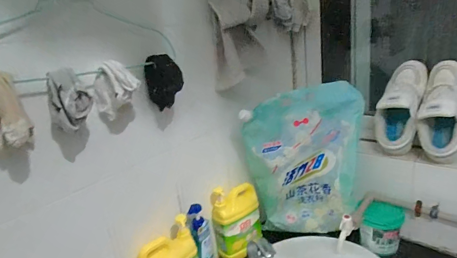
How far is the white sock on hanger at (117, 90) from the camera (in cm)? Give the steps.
Endpoints: (130, 72), (97, 109)
Physical span ≈ 10.1 cm
Apparent span = √((130 - 97)² + (109 - 72)²) = 50 px
Focal length ≈ 310 px
Depth = focal length × physical span / apparent span = 310 × 10.1 / 50 = 62.6 cm
